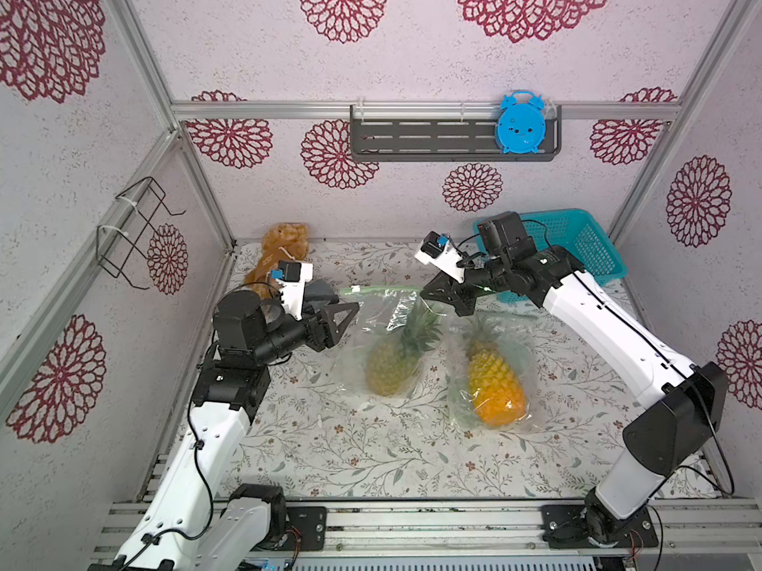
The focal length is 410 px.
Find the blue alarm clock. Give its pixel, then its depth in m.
(520, 125), 0.902 m
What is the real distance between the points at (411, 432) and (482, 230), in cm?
48.5
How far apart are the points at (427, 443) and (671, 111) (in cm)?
94.5
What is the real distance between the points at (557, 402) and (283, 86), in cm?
94.9
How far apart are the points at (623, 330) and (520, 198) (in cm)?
75.3
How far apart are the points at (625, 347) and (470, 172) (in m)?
0.735
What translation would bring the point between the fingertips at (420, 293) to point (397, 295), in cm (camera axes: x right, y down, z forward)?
-4.4, 0.1, -1.5
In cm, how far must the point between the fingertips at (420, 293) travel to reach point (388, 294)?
6.4
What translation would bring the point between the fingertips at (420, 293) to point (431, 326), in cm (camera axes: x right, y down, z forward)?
2.3, 6.6, 4.4
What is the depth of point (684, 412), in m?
0.429
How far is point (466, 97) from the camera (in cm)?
94.8
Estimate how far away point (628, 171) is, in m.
1.108
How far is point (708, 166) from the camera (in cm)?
90.2
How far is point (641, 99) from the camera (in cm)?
94.9
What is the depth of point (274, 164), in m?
1.075
